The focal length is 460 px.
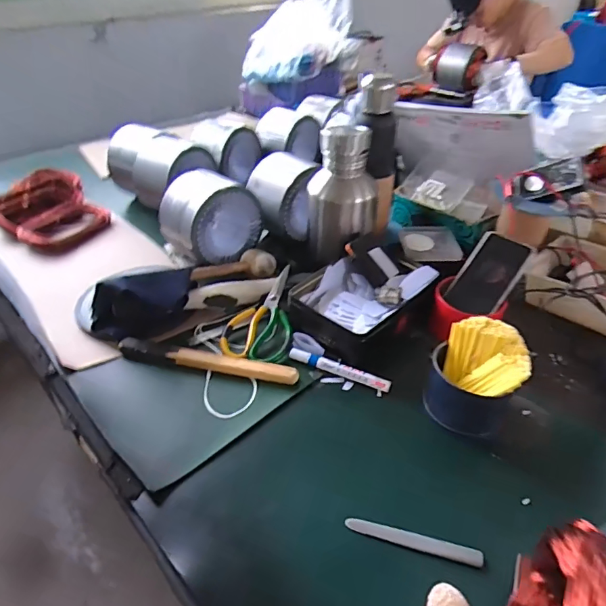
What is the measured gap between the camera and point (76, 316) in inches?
27.90

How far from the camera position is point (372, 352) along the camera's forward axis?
2.067 ft

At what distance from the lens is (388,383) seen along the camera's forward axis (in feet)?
1.981

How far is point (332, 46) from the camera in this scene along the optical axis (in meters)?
1.474

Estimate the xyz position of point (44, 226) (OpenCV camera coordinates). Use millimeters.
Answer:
(-525, -156, 936)

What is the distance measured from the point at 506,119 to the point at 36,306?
869 mm

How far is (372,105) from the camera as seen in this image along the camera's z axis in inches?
30.95

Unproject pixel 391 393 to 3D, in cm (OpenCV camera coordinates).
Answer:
(11.7, 11.9, 60.5)

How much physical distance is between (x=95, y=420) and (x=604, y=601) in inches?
20.43

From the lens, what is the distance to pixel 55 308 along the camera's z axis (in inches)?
28.52

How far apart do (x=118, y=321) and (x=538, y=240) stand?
715 mm

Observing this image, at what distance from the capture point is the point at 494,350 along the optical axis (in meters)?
0.548

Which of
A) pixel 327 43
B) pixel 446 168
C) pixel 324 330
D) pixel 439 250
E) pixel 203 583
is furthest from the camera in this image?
pixel 327 43

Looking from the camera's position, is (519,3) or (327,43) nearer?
(327,43)

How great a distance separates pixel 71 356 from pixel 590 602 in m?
0.624

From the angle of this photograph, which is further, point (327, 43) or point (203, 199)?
point (327, 43)

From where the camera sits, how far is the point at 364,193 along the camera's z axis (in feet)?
2.568

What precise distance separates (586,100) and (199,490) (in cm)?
144.2

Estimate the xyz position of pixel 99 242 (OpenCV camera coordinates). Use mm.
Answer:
(-404, -120, 913)

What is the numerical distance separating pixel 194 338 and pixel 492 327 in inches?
16.07

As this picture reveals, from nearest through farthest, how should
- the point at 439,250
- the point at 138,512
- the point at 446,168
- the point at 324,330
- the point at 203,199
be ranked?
the point at 138,512
the point at 324,330
the point at 203,199
the point at 439,250
the point at 446,168

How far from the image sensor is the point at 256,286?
738mm

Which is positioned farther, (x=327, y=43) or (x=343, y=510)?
(x=327, y=43)
